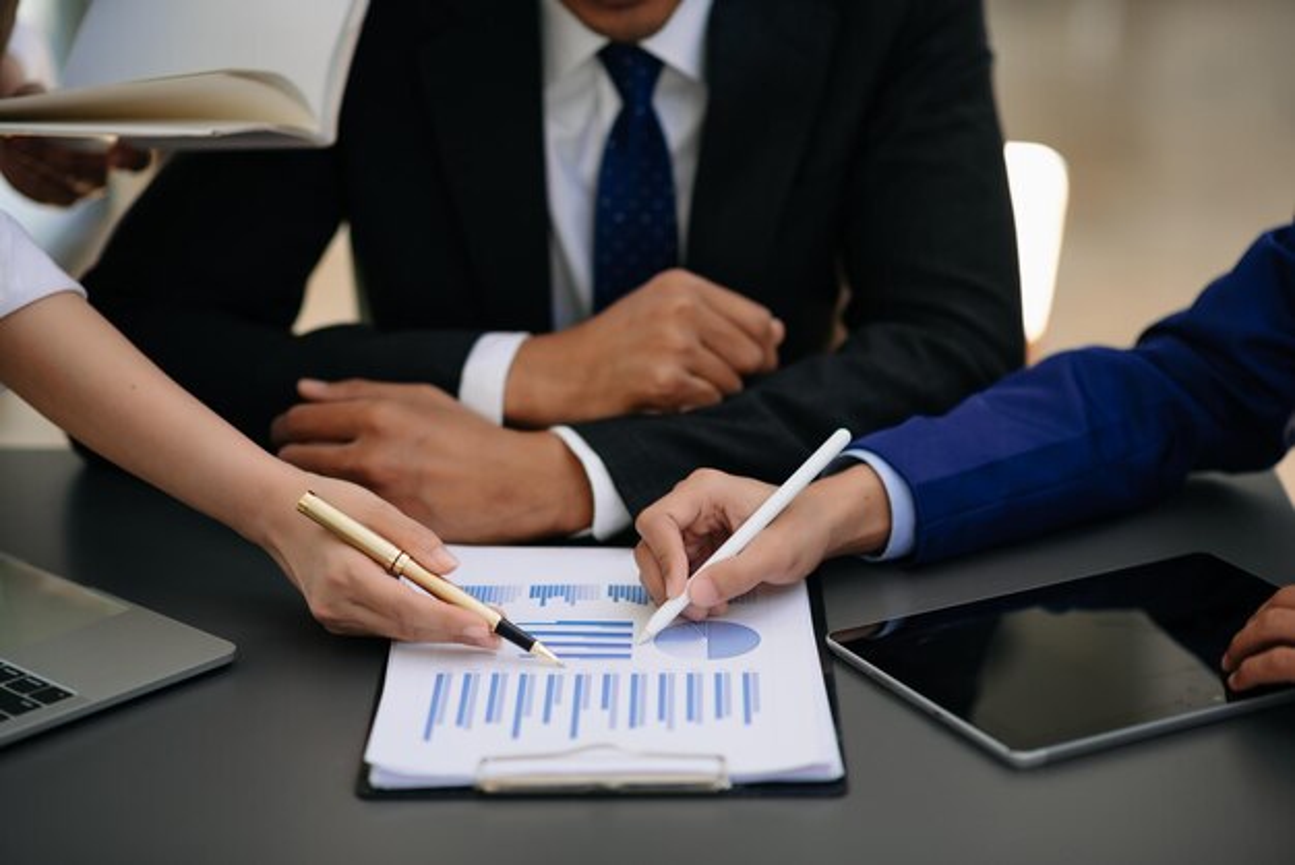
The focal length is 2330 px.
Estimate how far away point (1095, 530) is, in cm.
129.3
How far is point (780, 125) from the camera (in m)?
1.570
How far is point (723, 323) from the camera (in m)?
1.439
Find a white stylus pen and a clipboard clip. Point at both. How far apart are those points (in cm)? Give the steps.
White stylus pen: at (751, 526), depth ≈ 115.8 cm
Clipboard clip: at (603, 772), depth ≈ 100.7 cm
Gap across the image ≈ 12.3 cm
Depth gap = 115.8 - 100.7 = 15.1 cm
Straight-line distance = sqrt(gap across the image^2 + depth gap^2) = sqrt(12.3^2 + 15.1^2) = 19.5 cm
